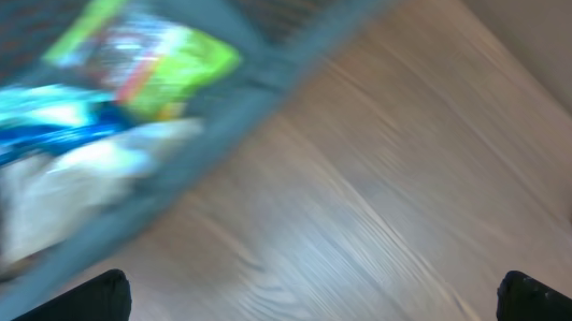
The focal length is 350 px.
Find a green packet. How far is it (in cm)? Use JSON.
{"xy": [151, 58], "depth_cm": 43.1}
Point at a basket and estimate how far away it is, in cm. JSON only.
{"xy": [284, 15], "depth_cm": 51.2}
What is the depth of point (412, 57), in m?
0.553
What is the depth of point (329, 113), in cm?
50.6
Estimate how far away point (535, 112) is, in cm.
58.3
